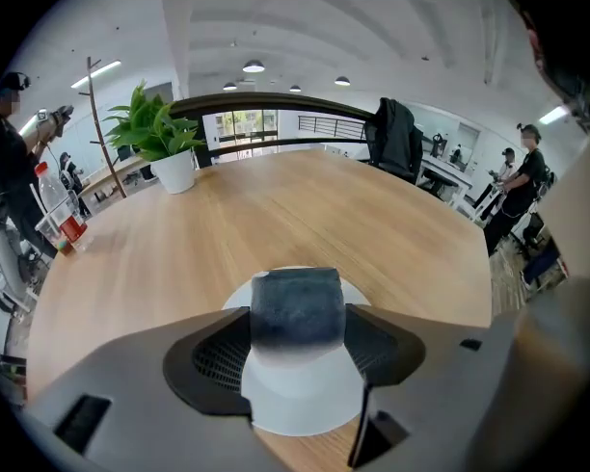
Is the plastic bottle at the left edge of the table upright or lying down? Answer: Upright
is the point at (433, 234) further away than 0.1 metres from cam
Format: JSON Answer: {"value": true}
quick check: the point at (200, 118) or the wooden table at (279, 214) closer to cam? Format: JSON Answer: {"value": "wooden table at (279, 214)"}
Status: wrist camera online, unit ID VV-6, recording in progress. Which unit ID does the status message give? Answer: VV-6
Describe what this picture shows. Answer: A gripper holds a dark, soft-edged object over a white round plate on a wooden table, with a potted plant, a bottle and people in the room beyond.
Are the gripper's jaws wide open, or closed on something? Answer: Closed on something
